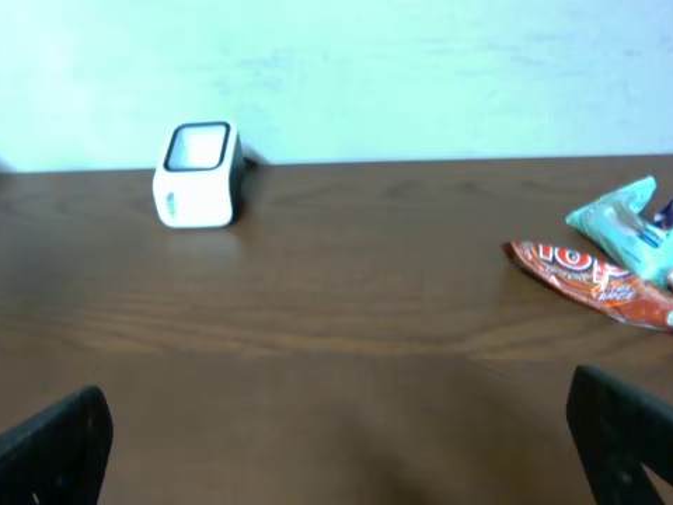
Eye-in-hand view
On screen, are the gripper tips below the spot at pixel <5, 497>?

no

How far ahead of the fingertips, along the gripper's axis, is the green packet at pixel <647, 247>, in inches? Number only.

11.3

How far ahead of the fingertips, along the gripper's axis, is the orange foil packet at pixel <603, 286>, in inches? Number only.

10.4

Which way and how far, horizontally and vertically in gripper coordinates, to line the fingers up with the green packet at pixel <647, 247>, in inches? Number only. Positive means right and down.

(10.8, 3.5)

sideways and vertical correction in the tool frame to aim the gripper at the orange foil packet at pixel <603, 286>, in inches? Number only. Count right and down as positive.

(9.1, 4.5)

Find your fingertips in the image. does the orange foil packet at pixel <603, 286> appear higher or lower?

higher

